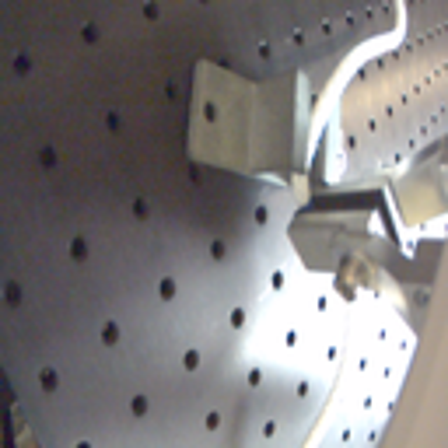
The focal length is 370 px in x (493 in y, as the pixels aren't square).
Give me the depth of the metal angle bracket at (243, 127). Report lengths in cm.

14.6

